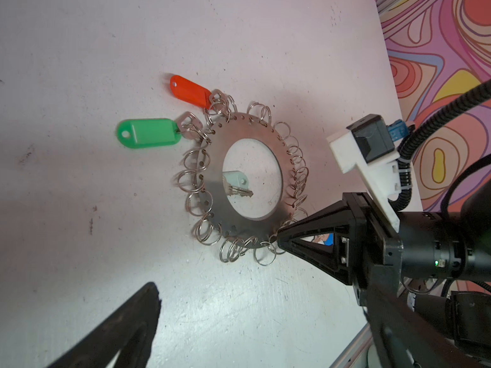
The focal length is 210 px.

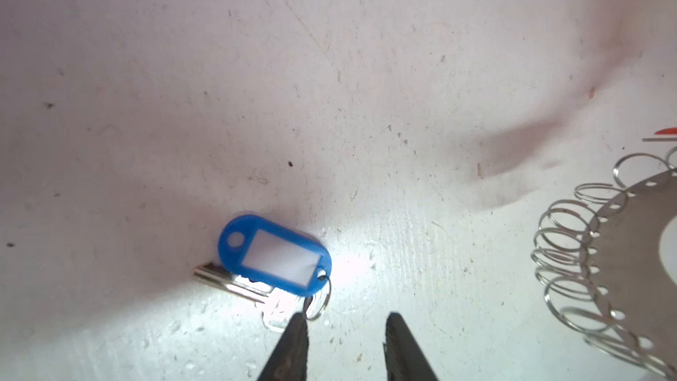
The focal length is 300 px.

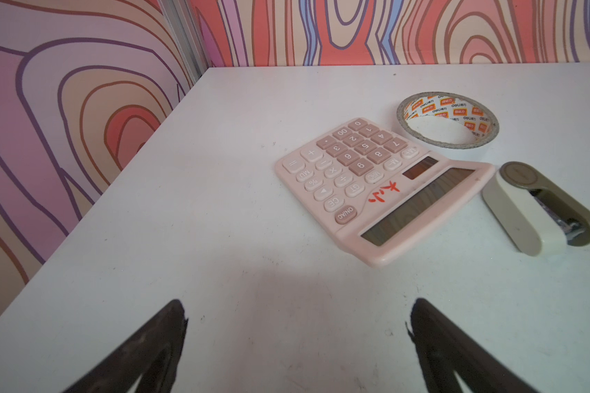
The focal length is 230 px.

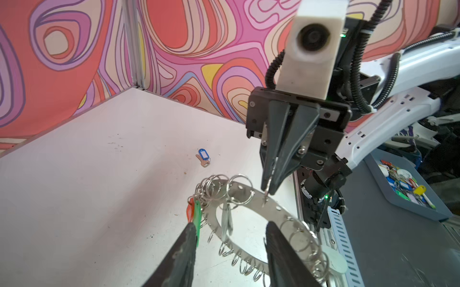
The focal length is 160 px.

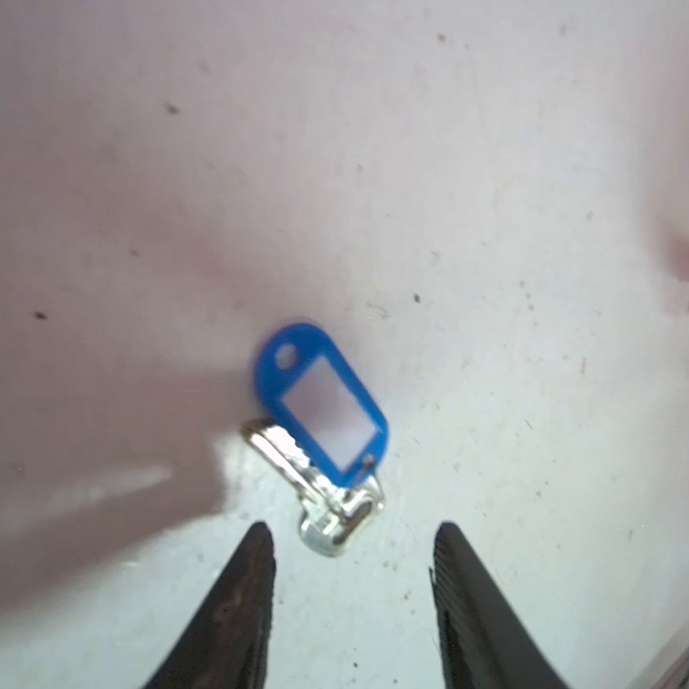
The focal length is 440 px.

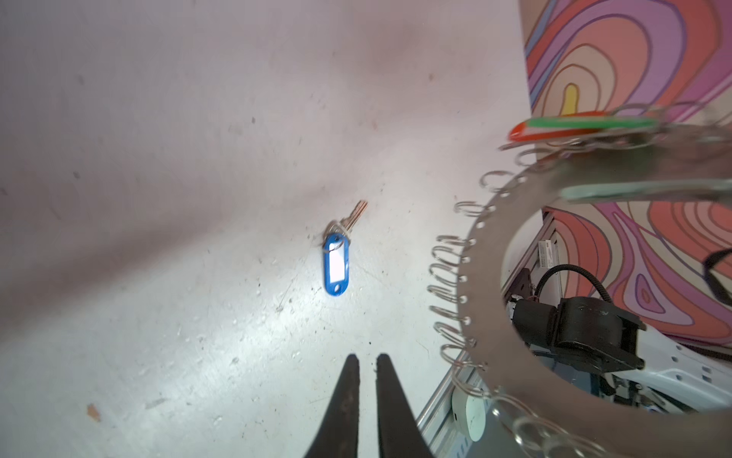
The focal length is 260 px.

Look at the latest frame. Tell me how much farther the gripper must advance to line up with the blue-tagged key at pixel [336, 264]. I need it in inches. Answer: 4.5 in
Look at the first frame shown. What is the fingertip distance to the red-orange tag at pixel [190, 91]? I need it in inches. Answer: 6.9 in
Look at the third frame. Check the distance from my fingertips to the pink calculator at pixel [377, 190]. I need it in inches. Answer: 4.7 in
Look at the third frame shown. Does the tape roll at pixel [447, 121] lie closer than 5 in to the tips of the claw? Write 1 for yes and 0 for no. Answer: 0
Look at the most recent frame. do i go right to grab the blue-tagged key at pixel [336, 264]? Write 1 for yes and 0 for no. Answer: 0
